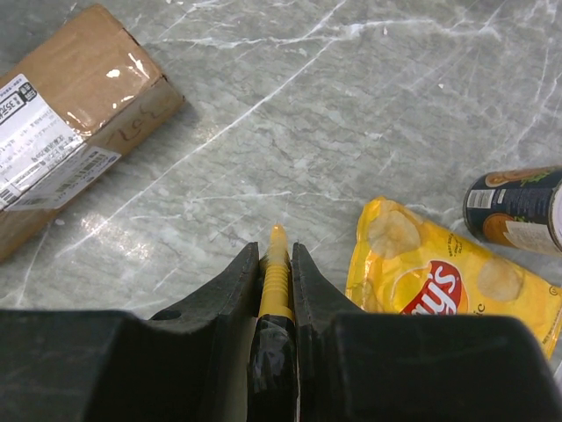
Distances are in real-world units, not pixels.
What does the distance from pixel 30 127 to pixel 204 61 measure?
15.5 cm

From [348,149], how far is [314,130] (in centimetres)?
3.8

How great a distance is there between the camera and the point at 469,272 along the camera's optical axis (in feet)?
1.034

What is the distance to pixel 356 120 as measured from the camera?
33.6 cm

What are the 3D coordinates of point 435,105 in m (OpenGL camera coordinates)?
(0.147, 0.103, -0.342)

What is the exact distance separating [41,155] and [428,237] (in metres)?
0.312

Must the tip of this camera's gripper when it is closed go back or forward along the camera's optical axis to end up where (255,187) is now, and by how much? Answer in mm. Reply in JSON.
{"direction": "forward", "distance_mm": 181}

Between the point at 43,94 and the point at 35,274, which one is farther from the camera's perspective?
the point at 35,274

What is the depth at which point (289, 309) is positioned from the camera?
96 mm

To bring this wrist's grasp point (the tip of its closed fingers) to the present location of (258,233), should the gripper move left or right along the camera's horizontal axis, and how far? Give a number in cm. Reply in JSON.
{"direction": "left", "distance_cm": 2.3}

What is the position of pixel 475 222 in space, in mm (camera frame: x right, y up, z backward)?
(181, -14, -331)

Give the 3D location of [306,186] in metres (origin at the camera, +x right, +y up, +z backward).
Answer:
(0.019, 0.021, -0.334)

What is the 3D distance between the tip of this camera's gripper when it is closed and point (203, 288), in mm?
57

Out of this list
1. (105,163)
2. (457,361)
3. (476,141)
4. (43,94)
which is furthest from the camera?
(476,141)

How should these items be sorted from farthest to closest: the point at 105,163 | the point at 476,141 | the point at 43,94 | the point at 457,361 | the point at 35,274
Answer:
the point at 476,141
the point at 35,274
the point at 105,163
the point at 43,94
the point at 457,361

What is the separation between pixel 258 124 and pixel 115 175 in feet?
0.463

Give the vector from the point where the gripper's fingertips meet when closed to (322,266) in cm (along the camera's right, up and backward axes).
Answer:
(4.0, -3.8, -18.9)

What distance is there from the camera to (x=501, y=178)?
0.309m

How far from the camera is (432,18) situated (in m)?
0.339

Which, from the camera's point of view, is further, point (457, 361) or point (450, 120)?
point (450, 120)

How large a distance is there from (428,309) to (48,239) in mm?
352

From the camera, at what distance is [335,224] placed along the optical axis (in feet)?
1.108

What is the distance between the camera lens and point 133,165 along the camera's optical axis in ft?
1.049

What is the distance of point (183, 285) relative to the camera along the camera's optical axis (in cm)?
32.7

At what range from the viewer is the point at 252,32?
32.5 centimetres

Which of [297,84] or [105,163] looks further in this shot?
[297,84]

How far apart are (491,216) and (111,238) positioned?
34.6 centimetres
